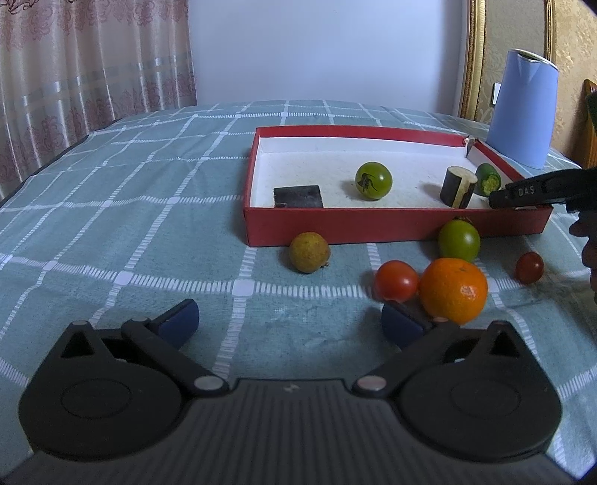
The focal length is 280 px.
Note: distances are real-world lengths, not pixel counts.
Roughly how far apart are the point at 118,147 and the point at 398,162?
0.449 metres

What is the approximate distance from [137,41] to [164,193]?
1071mm

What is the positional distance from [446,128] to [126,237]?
1.947ft

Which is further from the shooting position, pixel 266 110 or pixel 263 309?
pixel 266 110

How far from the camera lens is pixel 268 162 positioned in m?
0.312

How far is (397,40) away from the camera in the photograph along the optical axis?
2.716ft

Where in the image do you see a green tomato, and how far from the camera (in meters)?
[459,240], 0.169 meters

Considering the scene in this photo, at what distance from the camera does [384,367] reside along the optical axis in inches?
2.61

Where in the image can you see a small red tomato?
(529,267)

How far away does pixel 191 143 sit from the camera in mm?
381

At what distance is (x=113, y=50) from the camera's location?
68.5 centimetres

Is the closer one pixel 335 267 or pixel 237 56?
pixel 335 267

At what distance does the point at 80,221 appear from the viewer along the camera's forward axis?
0.746ft

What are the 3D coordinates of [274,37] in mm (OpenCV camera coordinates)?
(-72, -832, 950)

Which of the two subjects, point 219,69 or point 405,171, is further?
point 219,69

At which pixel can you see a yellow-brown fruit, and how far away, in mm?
(309, 252), 168 mm

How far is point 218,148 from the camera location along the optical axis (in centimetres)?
35.9

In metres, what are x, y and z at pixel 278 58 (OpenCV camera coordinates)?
(-0.055, -0.751, 1.006)

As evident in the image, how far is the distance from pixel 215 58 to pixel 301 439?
1.379 metres

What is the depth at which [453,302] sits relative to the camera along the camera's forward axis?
5.08 inches
